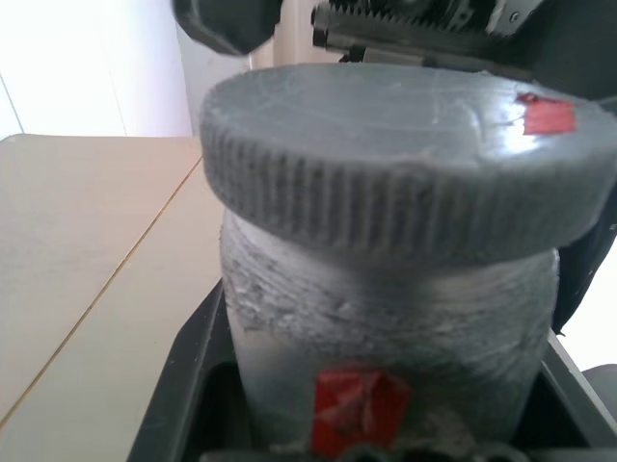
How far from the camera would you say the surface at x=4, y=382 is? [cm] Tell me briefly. The estimated depth of the surface at x=4, y=382 from the camera is 26.9 cm.
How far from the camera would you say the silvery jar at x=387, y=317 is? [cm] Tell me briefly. The estimated depth of the silvery jar at x=387, y=317 from the camera is 5.6 cm.
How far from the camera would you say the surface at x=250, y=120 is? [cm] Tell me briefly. The estimated depth of the surface at x=250, y=120 from the camera is 5.7 cm.
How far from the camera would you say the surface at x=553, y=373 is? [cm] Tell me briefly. The estimated depth of the surface at x=553, y=373 from the camera is 6.5 cm.
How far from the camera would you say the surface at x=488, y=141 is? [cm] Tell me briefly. The estimated depth of the surface at x=488, y=141 from the camera is 5.3 cm.
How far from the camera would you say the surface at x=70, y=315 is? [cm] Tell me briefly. The estimated depth of the surface at x=70, y=315 from the camera is 32.5 cm.
